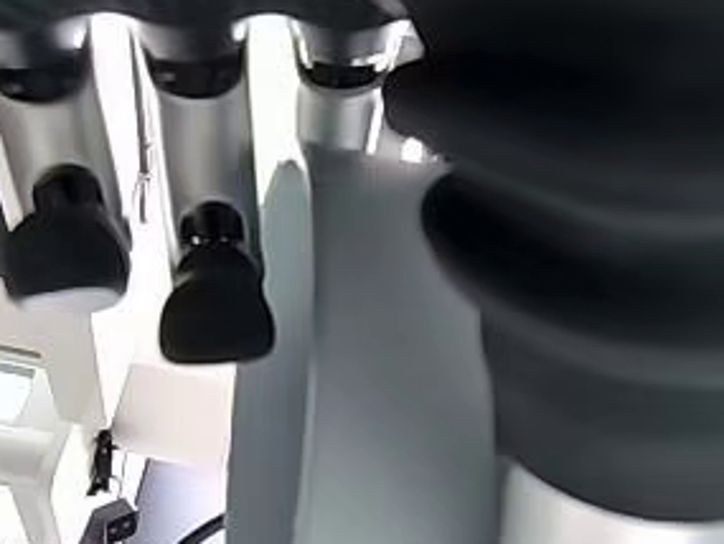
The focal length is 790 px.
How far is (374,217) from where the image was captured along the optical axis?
0.107 metres

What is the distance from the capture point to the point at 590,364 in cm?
6.7

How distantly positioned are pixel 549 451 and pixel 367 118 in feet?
0.213

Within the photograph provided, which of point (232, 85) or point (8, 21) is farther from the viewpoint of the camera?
point (232, 85)

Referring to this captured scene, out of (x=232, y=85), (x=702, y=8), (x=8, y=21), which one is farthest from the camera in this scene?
(x=232, y=85)

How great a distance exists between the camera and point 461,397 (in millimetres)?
98

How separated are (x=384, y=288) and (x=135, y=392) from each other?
734 millimetres

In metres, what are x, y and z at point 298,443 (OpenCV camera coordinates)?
(-0.013, 0.034, 0.153)

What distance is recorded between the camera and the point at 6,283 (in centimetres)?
11.2

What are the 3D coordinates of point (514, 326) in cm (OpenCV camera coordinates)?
(1.3, 0.5, 6.9)

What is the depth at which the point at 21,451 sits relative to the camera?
27.08 inches

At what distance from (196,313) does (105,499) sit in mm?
815

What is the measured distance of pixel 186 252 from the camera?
127 mm

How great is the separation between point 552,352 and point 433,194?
0.020 metres

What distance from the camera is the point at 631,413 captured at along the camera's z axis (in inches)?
2.69

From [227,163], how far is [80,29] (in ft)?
0.101

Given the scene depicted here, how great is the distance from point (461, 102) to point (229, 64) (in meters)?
0.048

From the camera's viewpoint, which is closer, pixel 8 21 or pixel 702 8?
pixel 702 8

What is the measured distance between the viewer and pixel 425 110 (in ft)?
0.219

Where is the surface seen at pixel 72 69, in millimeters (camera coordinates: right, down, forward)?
(-36, -25, 102)

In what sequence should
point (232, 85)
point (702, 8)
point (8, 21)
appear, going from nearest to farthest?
point (702, 8) → point (8, 21) → point (232, 85)

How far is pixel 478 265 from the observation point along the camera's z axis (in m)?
0.070

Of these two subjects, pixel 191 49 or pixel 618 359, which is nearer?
pixel 618 359
